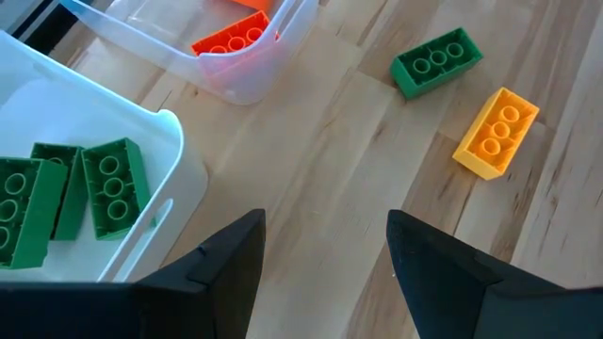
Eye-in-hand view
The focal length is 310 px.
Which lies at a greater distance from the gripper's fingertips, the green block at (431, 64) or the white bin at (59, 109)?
the white bin
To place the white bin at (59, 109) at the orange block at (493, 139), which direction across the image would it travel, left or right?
right
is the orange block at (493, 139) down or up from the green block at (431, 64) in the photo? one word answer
down
